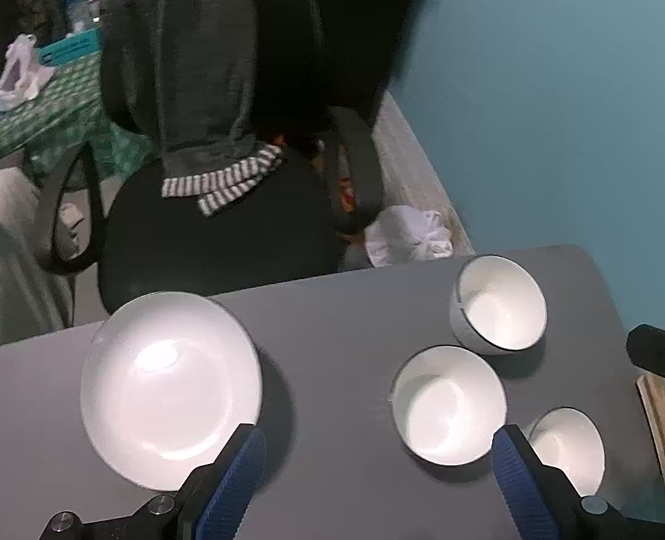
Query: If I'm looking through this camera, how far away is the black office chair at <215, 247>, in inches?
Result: 27.0 inches
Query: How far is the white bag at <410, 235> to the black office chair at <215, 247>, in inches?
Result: 17.6 inches
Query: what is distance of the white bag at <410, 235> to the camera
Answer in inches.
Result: 34.6 inches
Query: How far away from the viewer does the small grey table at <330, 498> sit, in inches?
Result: 12.0 inches
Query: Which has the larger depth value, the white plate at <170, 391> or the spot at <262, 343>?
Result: the spot at <262, 343>
